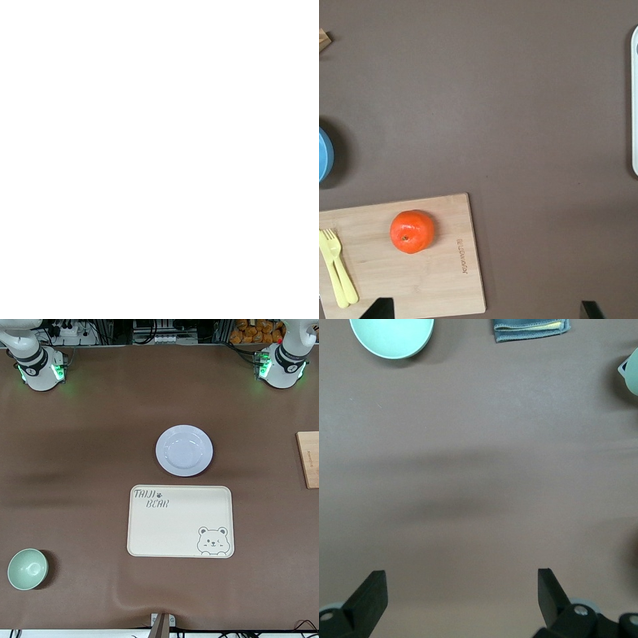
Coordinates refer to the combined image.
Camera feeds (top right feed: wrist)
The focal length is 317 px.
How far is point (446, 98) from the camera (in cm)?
55.4
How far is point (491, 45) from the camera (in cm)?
53.3
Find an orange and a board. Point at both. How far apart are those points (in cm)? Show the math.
Orange: pixel (412, 231), depth ≈ 53.3 cm
Board: pixel (440, 269), depth ≈ 60.3 cm
Gap across the image ≈ 8.6 cm
Depth gap = 60.3 - 53.3 = 7.0 cm
Straight-line distance = sqrt(gap across the image^2 + depth gap^2) = sqrt(8.6^2 + 7.0^2) = 11.1 cm
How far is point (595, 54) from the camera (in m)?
0.528
